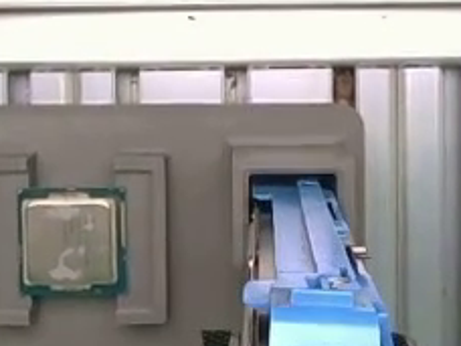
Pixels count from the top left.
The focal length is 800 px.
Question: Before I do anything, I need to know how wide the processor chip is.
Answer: 1.4 inches.

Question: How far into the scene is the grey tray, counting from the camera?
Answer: 11.3 inches.

